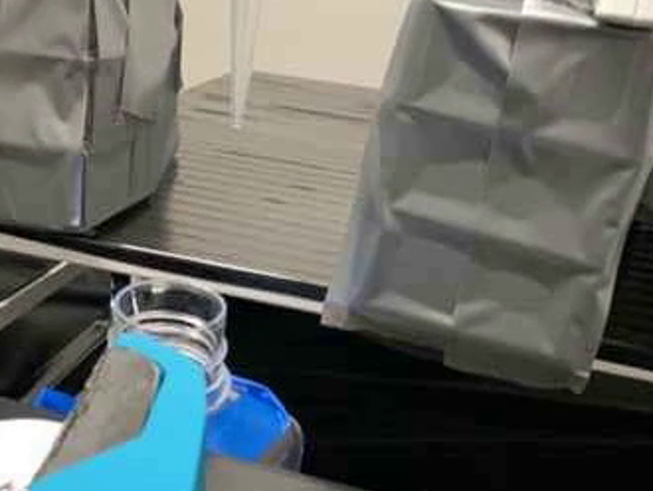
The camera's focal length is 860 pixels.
Find the real distance, not the image one, between point 66,270 and point 408,32.

351 millimeters

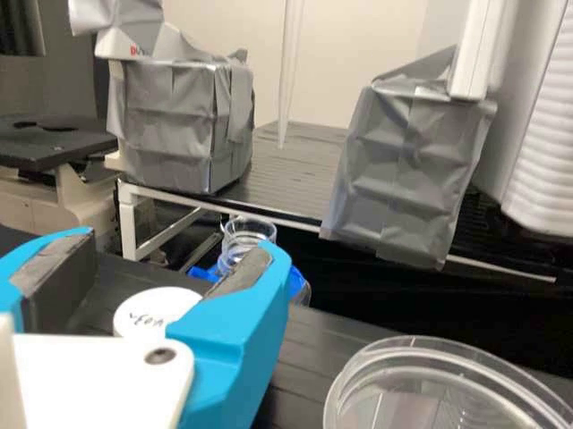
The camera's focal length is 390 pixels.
Find the real distance, not the image one, between point 412,346 and point 382,44.

654 millimeters

